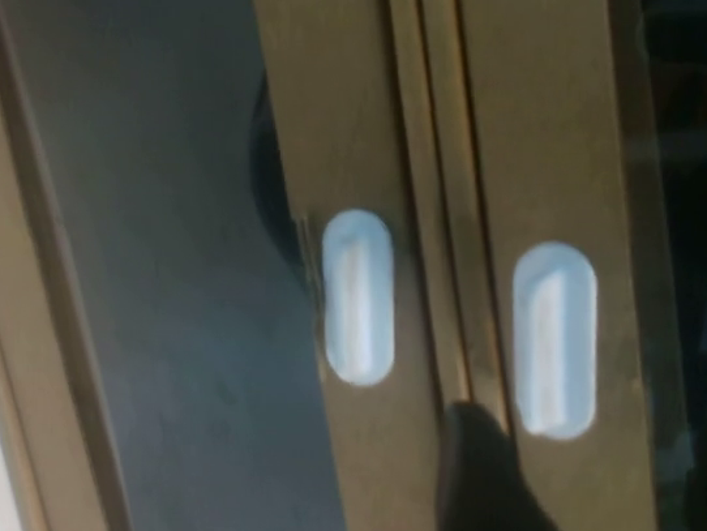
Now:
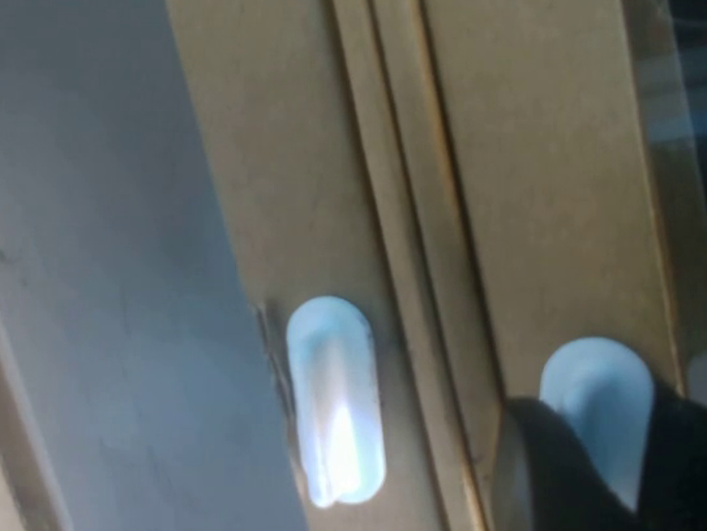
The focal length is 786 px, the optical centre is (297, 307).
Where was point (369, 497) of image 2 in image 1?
[378, 381]
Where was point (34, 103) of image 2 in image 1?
[117, 55]
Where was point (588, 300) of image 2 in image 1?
[553, 227]
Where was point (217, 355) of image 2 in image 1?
[256, 269]
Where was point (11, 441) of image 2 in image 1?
[67, 341]
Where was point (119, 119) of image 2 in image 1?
[190, 72]
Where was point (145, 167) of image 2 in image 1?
[208, 113]
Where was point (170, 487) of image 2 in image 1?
[205, 380]
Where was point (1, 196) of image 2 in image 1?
[80, 131]
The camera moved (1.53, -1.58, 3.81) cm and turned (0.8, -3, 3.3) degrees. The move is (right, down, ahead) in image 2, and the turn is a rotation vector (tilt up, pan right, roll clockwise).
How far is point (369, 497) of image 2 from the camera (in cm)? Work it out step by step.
In image 1: (378, 381)
Lens distortion: small
Without the rotation = (378, 381) rotated by (-0.8, 3, -3.3) degrees = (424, 387)
Shift in y = 387 - 497 = -110 px
Pixels from centre = 387 - 307 = 80 px
Depth = (focal length * move down - pixels from centre * move ahead) / shift = (786 * (-1.58) - 80 * 3.81) / (-110) = (-1241.88 - 304.8) / (-110) = -1546.68 / (-110) = 14.1 cm
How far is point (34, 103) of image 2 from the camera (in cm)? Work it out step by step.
In image 1: (117, 55)
Lens distortion: small
Without the rotation = (117, 55) rotated by (-0.8, 3, -3.3) degrees = (147, 79)
Shift in x = 147 - 34 = 113 px
Pixels from centre = 147 - 297 = -150 px
Depth = (focal length * move right - pixels from centre * move ahead) / shift = (786 * 1.53 - (-150) * 3.81) / 113 = (1202.58 - (-571.5)) / 113 = 1774.08 / 113 = 15.7 cm
